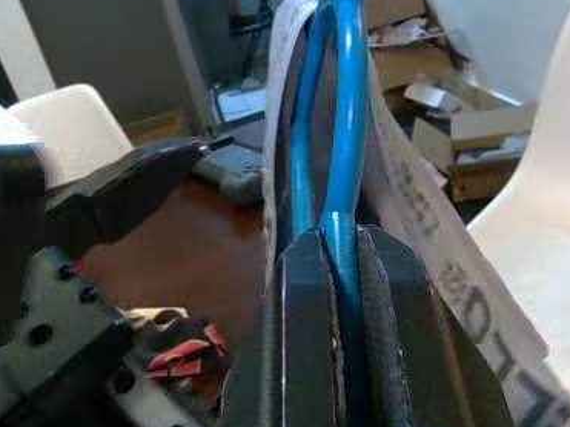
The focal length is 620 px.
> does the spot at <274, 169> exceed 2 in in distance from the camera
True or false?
true
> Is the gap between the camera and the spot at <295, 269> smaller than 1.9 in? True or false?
false
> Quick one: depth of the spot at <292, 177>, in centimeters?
12.7
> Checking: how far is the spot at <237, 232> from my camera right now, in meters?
0.634
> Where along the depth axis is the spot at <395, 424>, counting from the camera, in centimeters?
6.8
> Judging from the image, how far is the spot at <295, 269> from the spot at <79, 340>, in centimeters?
10.1
